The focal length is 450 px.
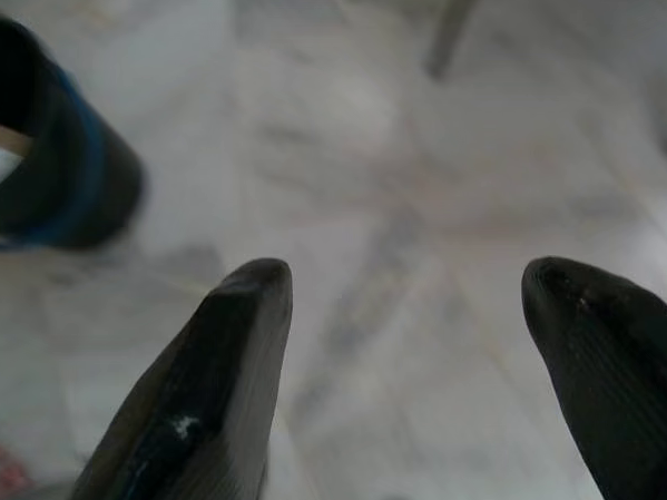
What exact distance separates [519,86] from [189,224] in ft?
2.207

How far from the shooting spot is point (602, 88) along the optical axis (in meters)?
0.831

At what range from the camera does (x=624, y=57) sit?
839 millimetres

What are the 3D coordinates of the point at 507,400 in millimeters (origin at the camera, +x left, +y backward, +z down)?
(-255, -661, 220)

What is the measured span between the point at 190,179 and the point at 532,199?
24.88 inches

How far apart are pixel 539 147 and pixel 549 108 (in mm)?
81

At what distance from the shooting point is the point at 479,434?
0.651 meters

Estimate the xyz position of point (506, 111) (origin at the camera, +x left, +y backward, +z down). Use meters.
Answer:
(-0.324, -0.835, -0.260)

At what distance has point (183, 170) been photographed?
2.814ft

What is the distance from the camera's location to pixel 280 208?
32.38 inches

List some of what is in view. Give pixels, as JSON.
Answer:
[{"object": "bin", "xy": [52, 167]}]

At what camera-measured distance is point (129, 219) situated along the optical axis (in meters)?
0.842

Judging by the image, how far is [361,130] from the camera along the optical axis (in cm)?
84.3

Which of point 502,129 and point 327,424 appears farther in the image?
point 502,129

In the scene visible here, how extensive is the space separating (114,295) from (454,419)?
624 millimetres

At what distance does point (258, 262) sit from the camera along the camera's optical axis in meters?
0.091

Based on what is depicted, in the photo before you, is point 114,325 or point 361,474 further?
point 114,325

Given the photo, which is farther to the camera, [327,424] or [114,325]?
[114,325]
